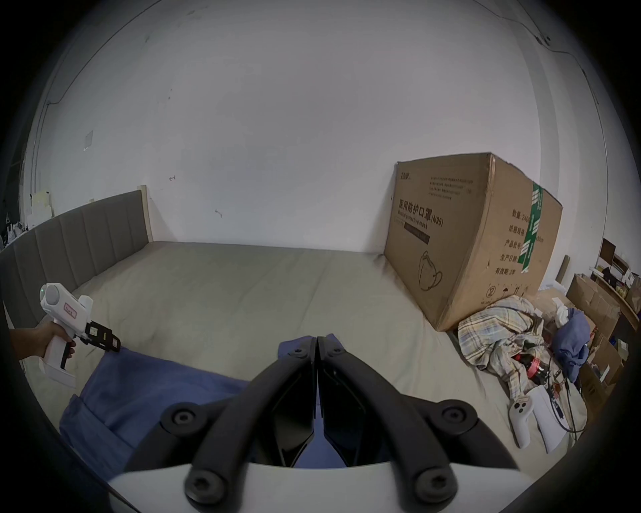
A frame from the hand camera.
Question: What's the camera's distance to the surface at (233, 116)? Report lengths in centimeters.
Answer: 73.5 cm.

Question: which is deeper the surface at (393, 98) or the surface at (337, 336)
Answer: The surface at (393, 98).

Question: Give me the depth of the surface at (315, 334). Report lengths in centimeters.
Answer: 44.3 cm.

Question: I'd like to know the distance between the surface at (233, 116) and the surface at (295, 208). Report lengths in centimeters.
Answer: 61.4 cm.

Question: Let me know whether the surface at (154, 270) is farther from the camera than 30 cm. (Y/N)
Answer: Y.

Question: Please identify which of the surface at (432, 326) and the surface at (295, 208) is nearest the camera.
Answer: The surface at (432, 326).

